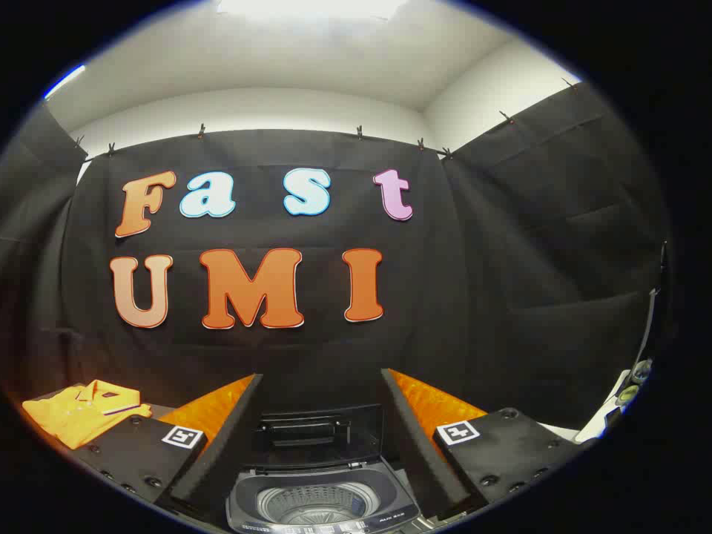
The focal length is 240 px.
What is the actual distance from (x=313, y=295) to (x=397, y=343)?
423 mm

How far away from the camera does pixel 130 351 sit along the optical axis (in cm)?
55.2

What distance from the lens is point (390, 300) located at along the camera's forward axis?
0.963 metres

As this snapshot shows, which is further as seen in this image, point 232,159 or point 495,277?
point 495,277

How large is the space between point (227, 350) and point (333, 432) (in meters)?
0.520

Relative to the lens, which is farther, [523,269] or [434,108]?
[434,108]

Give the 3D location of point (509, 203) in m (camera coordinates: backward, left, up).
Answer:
(-0.967, -0.783, 0.359)

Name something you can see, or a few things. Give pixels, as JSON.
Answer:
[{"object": "yellow shirt", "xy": [84, 417]}, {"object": "washing machine", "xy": [320, 503]}]

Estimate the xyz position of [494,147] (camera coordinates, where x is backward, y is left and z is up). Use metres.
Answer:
(-1.006, -0.814, 0.760)

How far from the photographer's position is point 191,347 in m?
0.662

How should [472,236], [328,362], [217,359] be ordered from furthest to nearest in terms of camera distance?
[472,236]
[328,362]
[217,359]

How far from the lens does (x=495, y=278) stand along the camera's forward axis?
1.009 meters

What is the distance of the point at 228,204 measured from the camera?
0.814 meters

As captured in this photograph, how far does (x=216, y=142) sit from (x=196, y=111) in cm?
94.5

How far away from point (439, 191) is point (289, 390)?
1.291 m

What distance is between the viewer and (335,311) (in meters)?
0.874

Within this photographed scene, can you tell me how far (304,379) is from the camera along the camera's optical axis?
0.787 metres

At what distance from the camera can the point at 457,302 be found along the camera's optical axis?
1.082 metres
